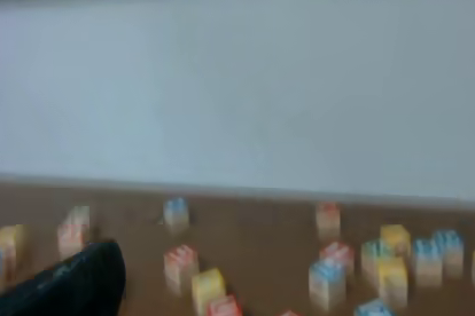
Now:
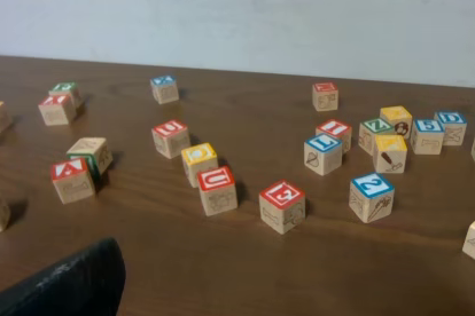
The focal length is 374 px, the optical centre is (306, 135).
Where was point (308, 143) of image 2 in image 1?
[312, 267]
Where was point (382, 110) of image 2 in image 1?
[382, 229]
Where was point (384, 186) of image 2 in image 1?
[387, 313]
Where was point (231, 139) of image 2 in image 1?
[238, 263]
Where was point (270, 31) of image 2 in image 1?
[275, 154]
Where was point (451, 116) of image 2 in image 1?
[448, 234]
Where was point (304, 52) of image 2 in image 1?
[307, 172]
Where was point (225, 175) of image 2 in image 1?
[233, 304]
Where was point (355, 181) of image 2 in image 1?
[358, 308]
